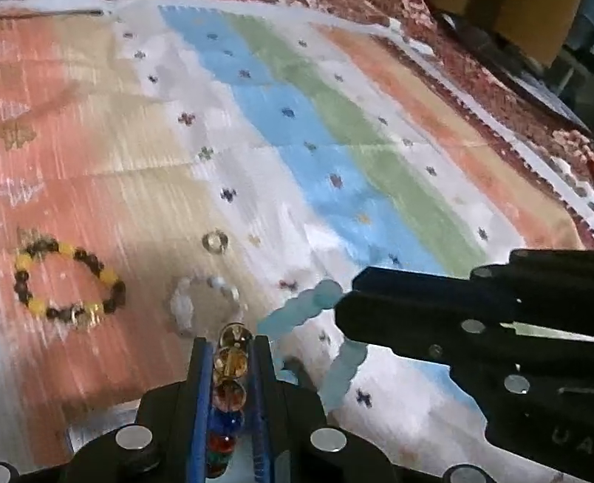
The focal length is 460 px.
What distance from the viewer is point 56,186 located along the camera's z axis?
357 mm

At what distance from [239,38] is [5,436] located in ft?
2.197

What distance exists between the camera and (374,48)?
93.1 cm

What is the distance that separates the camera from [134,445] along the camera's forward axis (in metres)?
0.073

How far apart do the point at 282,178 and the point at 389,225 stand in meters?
0.131

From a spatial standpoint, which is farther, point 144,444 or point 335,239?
point 335,239

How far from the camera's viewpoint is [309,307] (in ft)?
0.601

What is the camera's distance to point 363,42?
924 millimetres

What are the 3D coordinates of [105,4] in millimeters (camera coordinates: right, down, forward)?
(-302, -394, 627)

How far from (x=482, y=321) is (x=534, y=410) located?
4.0 centimetres

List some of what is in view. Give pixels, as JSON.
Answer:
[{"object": "pale aqua frosted-bead bracelet", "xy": [298, 312]}]

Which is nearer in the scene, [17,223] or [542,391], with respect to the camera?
[542,391]

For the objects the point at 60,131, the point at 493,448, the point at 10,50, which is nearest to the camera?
the point at 493,448

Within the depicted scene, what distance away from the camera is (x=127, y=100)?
476 mm

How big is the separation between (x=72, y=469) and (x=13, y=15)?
2.225 feet

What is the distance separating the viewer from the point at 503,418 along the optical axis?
0.098 m

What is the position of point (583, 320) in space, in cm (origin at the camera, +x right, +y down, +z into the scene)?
(10.5, 2.7, 13.9)

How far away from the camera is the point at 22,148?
36.2 cm
